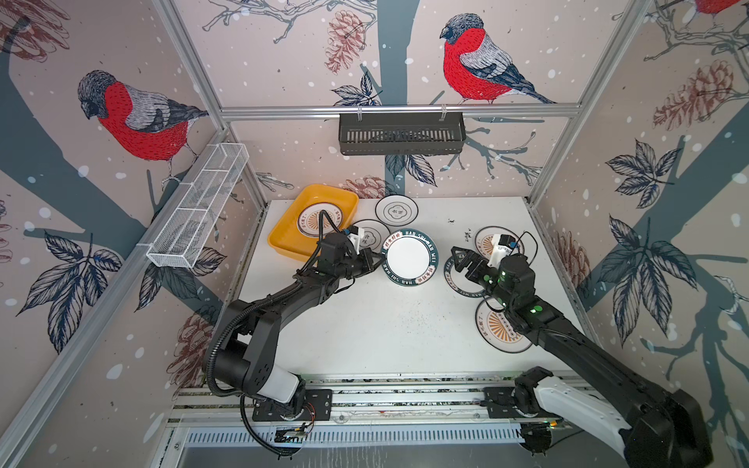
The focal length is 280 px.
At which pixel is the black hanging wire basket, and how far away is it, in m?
(443, 133), 0.950 m
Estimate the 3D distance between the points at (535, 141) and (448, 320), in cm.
72.5
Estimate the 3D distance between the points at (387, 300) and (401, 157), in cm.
55.0
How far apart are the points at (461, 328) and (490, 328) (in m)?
0.086
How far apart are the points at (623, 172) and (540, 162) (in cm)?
36.1
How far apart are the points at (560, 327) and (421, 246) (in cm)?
42.5
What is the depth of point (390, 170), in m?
1.166
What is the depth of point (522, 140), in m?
1.060
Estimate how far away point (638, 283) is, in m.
0.737
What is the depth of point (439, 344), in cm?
84.6
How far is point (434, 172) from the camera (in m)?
1.172
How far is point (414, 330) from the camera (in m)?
0.872
